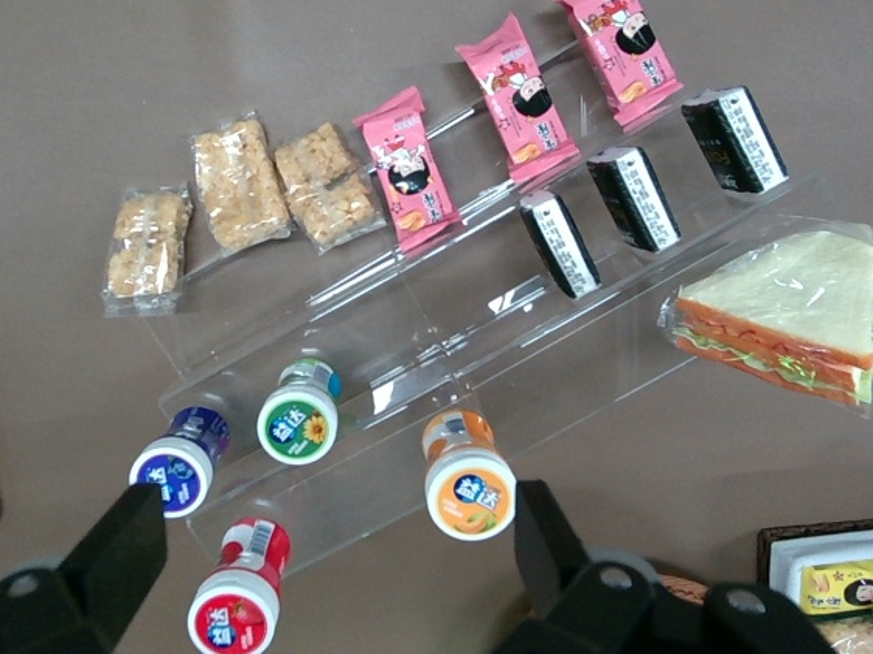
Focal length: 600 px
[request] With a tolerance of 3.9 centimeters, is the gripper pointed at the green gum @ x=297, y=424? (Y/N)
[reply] N
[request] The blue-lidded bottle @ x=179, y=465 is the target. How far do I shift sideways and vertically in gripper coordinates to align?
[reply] 13.5 centimeters left and 10.9 centimeters down
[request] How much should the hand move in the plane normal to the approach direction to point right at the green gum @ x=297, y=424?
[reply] 5.1 centimeters left and 8.0 centimeters down
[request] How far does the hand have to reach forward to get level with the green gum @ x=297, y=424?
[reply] roughly 25.5 centimeters
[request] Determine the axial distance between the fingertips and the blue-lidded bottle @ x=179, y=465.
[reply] roughly 25.2 centimeters
